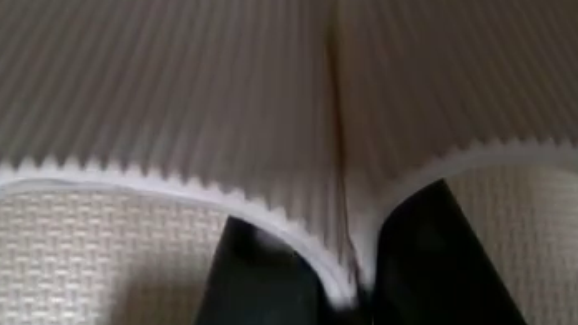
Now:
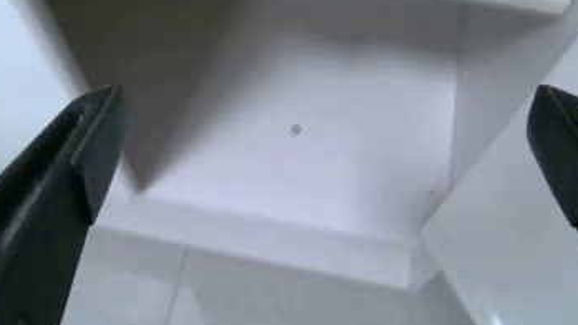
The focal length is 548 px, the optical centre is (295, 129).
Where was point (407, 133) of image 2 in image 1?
out of view
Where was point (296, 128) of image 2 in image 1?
out of view
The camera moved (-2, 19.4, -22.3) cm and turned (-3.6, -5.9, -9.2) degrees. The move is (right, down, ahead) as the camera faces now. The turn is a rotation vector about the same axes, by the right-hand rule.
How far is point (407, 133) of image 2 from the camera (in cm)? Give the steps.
Match in image 1: out of view, so can't triangulate
Estimated depth ≈ 46.6 cm
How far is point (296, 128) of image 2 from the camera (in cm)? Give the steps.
Match in image 1: out of view, so can't triangulate
Estimated depth ≈ 47.2 cm
